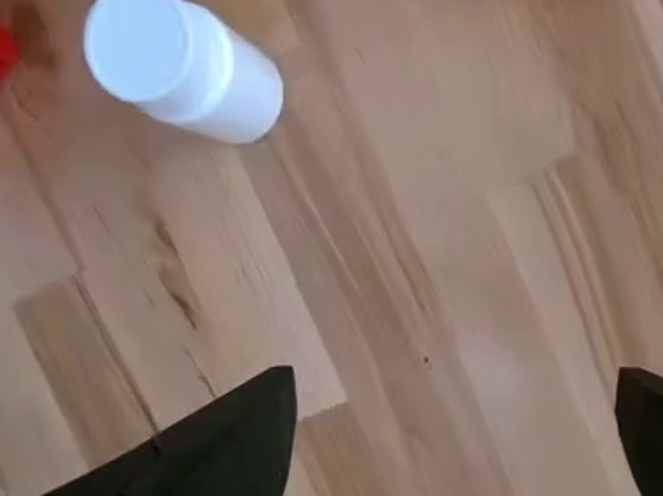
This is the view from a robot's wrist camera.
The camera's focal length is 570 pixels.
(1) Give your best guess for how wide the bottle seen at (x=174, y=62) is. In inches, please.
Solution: 1.5
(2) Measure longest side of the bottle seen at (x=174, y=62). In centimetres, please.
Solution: 7.4
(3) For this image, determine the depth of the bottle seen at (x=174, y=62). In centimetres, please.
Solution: 16.7
